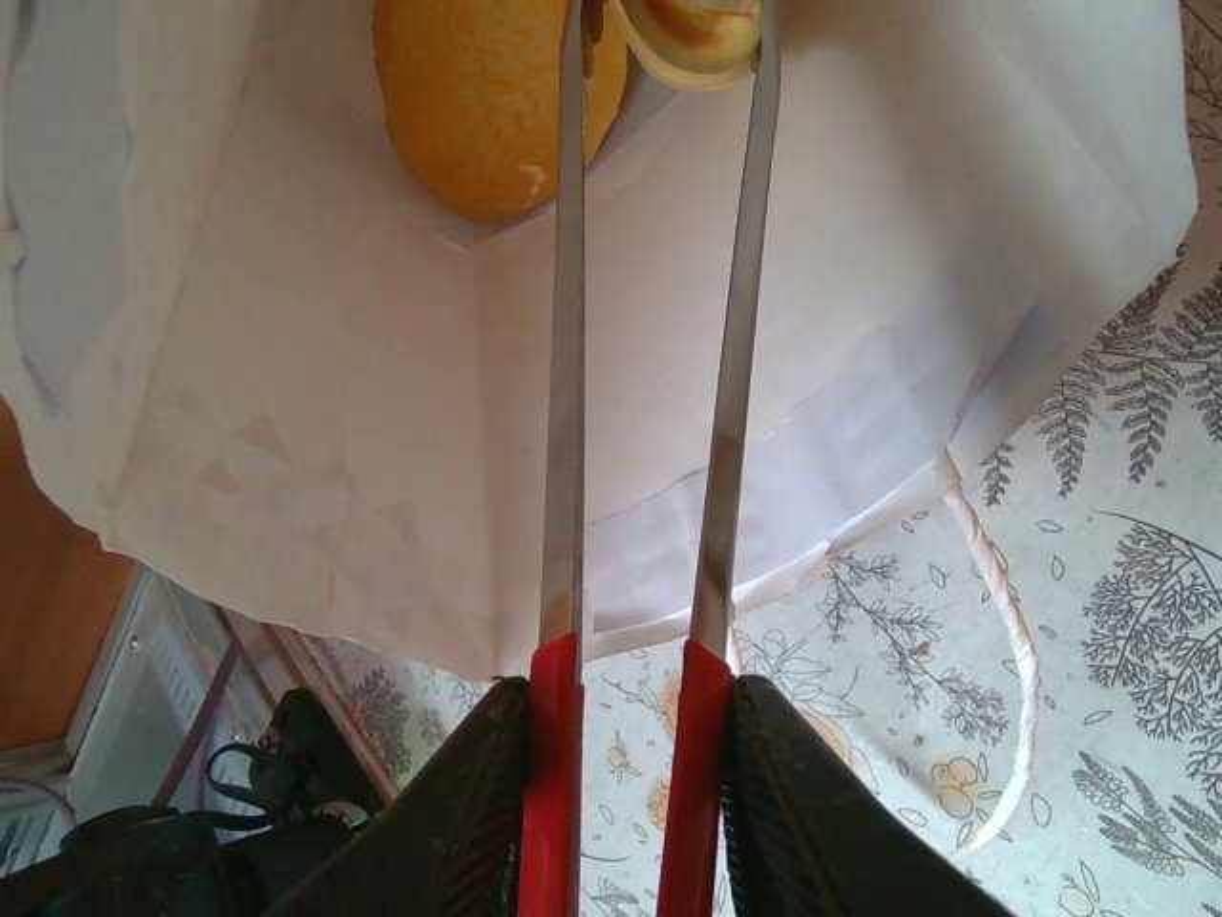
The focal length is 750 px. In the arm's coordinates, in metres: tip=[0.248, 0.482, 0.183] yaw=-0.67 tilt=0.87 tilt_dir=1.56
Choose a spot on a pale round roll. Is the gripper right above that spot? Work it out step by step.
Pale round roll: at (697, 35)
Spot straight below the gripper: (629, 714)
Gap right in the image: about -0.009 m (measured in the arm's xy plane; from this camera angle, the point appears right of the landing spot)
Gap up in the image: about 0.134 m
Image right, in the arm's axes = (cos(yaw), sin(yaw)) = (cos(-0.67), sin(-0.67)) = (0.784, -0.621)
Image up, in the arm's axes = (-sin(yaw), cos(yaw)) = (0.621, 0.784)
Move = gap right * image right + gap up * image up = -0.009 * (0.784, -0.621) + 0.134 * (0.621, 0.784) = (0.076, 0.111) m
Goal = tip + move = (0.248, 0.482) + (0.076, 0.111) = (0.324, 0.593) m
Distance to move = sqrt(0.076^2 + 0.111^2) = 0.135 m
Lined up (within 0.02 m)? 0.135 >= 0.02, so no
